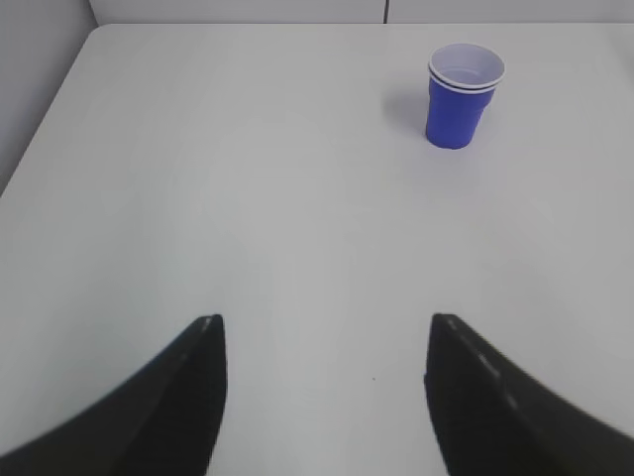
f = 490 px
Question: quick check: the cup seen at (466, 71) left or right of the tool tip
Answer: Pretty sure it's right.

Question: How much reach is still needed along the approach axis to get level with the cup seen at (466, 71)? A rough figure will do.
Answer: The cup seen at (466, 71): 16 inches.

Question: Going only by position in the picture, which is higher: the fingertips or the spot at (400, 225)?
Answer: In the picture, the spot at (400, 225) appears higher than the fingertips.

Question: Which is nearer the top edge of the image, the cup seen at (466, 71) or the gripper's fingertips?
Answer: The cup seen at (466, 71) is nearer the top of the image than the gripper's fingertips.

